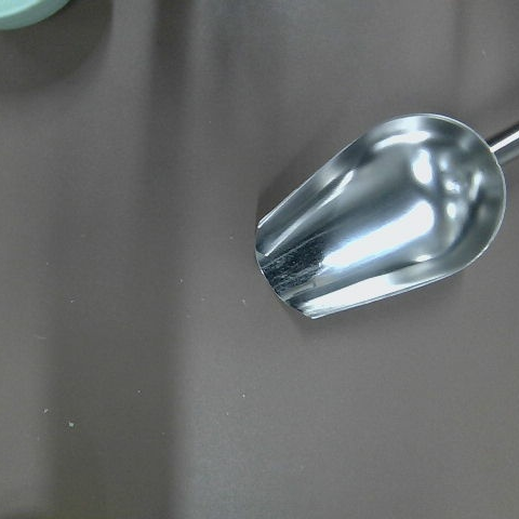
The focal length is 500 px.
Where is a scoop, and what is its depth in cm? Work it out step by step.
Location: (382, 216)
Edge pixels: (390, 121), (446, 276)
Size in pixels = sqrt((446 - 390)**2 + (276 - 121)**2) = 165 px
Real size ~ 9.5 cm
Distance = focal length * real size / size in pixels = 500 * 9.5 / 165 = 28.8 cm
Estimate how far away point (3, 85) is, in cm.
33.0
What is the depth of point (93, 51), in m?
0.328
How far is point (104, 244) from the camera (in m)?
0.331
